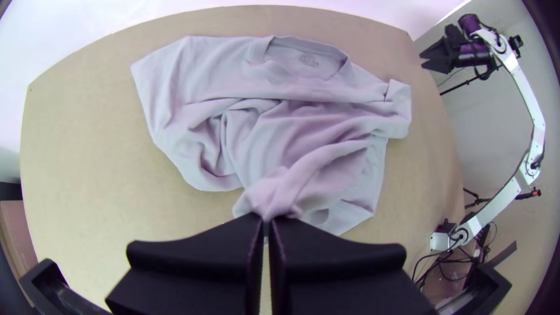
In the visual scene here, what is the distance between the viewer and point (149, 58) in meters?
0.27

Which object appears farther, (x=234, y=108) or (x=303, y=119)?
(x=303, y=119)

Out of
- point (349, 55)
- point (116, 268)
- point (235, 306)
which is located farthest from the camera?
point (349, 55)

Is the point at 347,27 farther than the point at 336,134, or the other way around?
the point at 347,27

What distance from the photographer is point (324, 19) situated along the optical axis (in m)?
0.39

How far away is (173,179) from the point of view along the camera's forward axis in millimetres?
261

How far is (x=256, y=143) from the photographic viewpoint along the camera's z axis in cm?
28.0

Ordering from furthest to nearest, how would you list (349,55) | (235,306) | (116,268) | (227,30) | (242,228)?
(349,55)
(227,30)
(116,268)
(242,228)
(235,306)

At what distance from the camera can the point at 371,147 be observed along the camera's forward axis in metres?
0.33

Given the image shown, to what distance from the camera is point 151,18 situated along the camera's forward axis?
282 millimetres

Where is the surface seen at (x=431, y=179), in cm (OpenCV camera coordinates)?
(44.5, 5.4, 40.9)

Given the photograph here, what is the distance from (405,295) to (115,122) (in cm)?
35.7

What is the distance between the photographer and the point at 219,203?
0.27 meters

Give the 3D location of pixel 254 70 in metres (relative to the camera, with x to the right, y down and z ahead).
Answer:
(-0.021, -0.145, 0.303)

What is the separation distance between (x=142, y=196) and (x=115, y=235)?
3.27 inches

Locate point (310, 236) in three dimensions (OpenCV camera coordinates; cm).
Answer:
(1.4, 2.5, 6.2)

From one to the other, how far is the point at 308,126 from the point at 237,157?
121 mm

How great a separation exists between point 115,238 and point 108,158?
122mm

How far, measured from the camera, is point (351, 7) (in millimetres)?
414

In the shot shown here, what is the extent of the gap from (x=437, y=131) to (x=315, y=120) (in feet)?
1.53

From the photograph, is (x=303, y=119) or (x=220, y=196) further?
(x=303, y=119)

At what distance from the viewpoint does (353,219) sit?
311 millimetres

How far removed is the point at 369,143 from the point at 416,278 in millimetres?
414
